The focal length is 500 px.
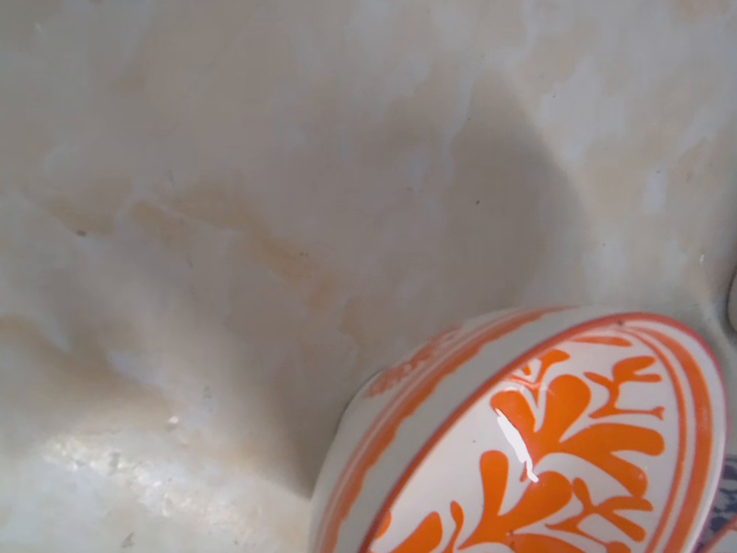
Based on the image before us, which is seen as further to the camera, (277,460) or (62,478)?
(277,460)

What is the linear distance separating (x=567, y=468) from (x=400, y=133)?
0.107m

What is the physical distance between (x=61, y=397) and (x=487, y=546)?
13.6cm

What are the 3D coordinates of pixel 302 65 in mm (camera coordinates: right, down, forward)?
(-16, -46, 117)

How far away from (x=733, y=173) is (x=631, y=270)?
55 millimetres

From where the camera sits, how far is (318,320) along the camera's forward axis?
0.138 metres

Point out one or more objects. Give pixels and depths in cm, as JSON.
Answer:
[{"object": "orange leaf bowl", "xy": [522, 506], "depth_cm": 17.0}]

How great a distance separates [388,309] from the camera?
15.1 cm

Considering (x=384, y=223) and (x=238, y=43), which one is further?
(x=384, y=223)

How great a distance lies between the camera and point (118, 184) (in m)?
0.099

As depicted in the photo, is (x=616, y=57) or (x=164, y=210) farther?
(x=616, y=57)

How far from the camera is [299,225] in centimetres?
12.7

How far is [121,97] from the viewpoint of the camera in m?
0.096

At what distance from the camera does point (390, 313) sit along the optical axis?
0.151 meters

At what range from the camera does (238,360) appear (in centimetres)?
12.7

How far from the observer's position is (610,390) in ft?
0.495

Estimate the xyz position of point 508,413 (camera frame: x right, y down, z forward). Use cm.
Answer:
(4.0, 4.0, 16.4)

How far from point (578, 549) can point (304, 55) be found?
153mm
